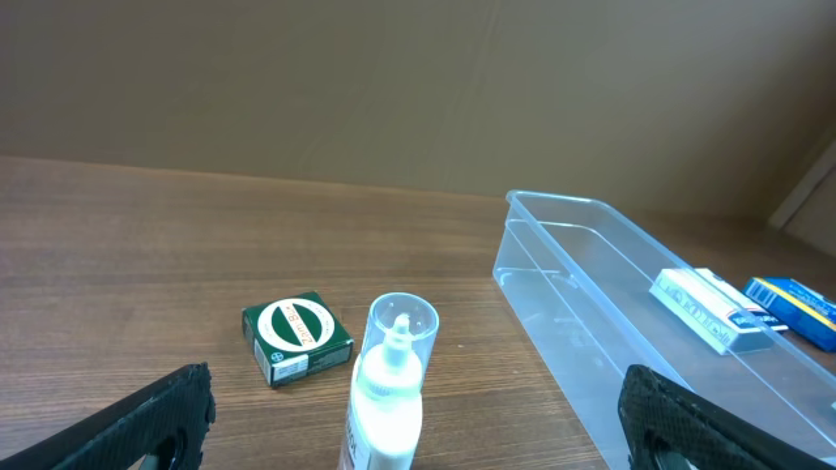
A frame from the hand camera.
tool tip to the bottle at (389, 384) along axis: 5.9 cm.
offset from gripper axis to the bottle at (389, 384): Left 1.1 cm, then down 5.9 cm.
